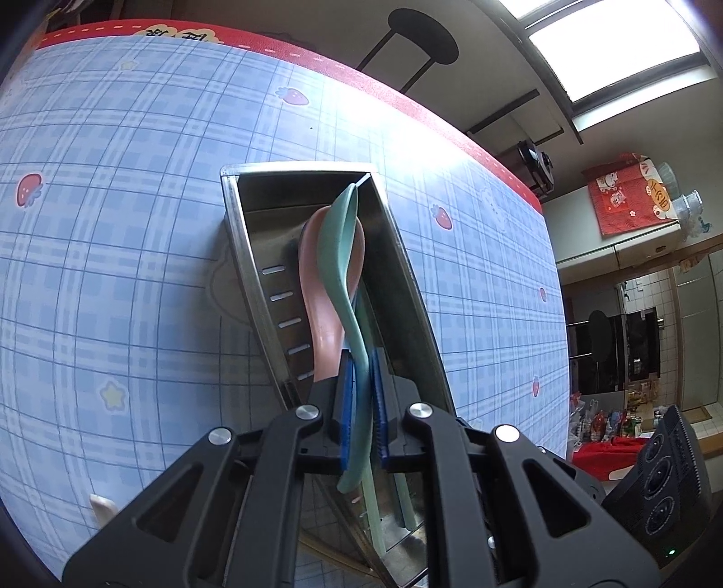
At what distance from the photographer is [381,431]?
7.2 centimetres

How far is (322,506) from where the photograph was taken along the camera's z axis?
0.449 ft

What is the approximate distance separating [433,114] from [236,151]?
0.29 metres

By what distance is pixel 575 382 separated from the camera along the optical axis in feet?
7.95

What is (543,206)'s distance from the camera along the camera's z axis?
4.936 ft

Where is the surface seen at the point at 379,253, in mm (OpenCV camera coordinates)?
(11, -23, 173)

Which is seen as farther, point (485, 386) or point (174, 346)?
point (485, 386)

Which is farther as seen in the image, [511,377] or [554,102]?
[554,102]

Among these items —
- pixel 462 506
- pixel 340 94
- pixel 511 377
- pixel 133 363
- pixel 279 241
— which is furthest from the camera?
pixel 511 377

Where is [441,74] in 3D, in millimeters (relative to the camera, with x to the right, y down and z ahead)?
(325, -874, 845)

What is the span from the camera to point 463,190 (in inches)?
12.08

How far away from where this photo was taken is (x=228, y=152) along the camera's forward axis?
15.4cm

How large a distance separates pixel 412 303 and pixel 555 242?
1774mm

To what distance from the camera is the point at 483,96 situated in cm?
92.9

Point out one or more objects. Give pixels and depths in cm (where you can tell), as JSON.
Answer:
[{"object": "pink spoon", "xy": [316, 317], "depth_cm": 13.9}, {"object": "teal spoon", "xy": [339, 253], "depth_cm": 11.7}, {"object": "white spoon", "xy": [102, 505]}, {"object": "long steel tray", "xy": [235, 226], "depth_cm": 11.0}]

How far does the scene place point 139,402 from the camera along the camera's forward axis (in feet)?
0.32

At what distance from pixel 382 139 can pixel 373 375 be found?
0.23m

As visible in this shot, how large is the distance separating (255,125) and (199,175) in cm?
6.2
